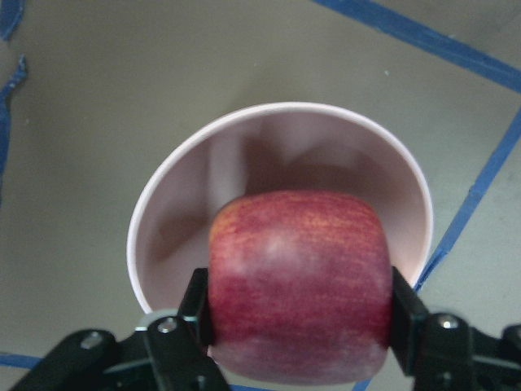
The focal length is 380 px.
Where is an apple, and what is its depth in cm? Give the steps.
Location: (301, 277)
Edges: (208, 287), (391, 287)
Size in pixels = 391 - 208 = 183 px
Actual size ≈ 6.2 cm
Distance from the camera = focal length * actual size / size in pixels = 380 * 6.2 / 183 = 12.9 cm
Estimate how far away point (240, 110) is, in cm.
18.0
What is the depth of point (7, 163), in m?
0.175
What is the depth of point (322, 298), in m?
0.124
